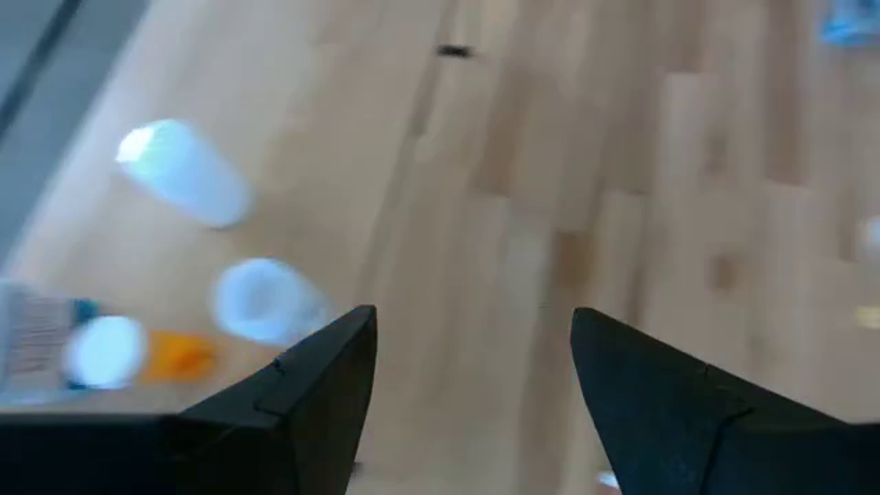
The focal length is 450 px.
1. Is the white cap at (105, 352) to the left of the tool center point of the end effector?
Yes
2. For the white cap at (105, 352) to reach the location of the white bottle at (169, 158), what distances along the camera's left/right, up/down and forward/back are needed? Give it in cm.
right 0.8, up 7.9, forward 2.7
